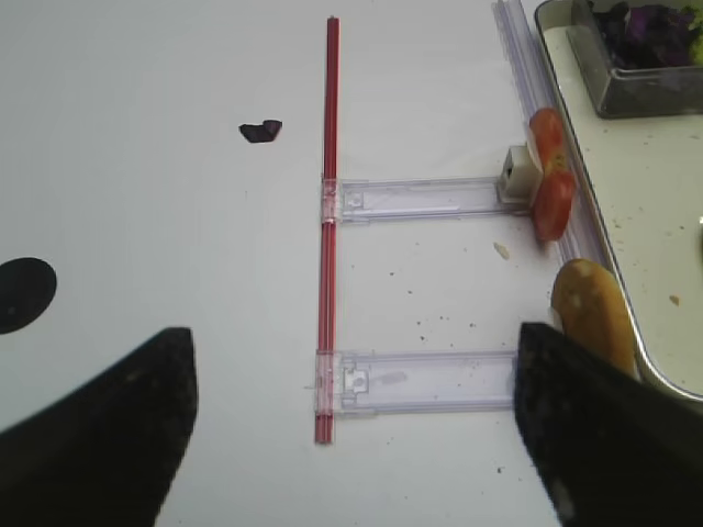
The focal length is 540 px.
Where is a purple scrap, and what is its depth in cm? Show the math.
Pixel: (260, 130)
Edge pixels: (242, 134), (280, 129)
Apparent size = √((280 - 242)² + (134 - 129)²) = 38 px
True size ≈ 3.2 cm
Distance from the camera = focal length · true size / apparent size = 540 · 3.2 / 38 = 45.5 cm
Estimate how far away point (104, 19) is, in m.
0.559
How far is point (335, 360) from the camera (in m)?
0.342
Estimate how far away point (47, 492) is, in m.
0.067
